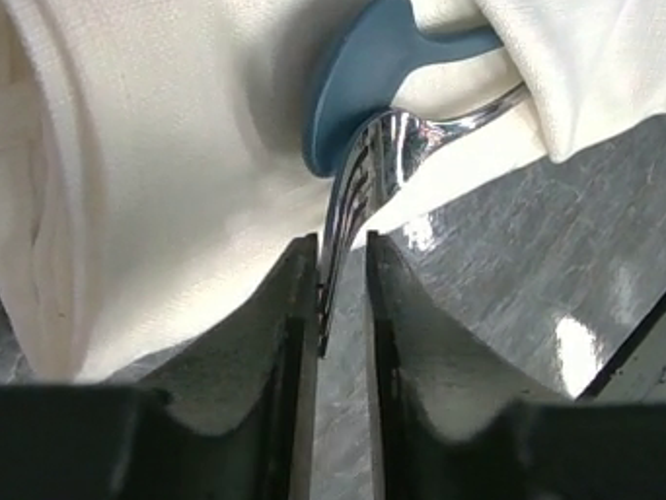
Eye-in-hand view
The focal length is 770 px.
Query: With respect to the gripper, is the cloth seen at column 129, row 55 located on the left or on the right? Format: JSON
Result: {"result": "left"}
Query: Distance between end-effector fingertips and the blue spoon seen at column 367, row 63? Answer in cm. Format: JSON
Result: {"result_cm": 4}
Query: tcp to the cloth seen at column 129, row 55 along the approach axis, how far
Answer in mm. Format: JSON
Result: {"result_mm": 5}
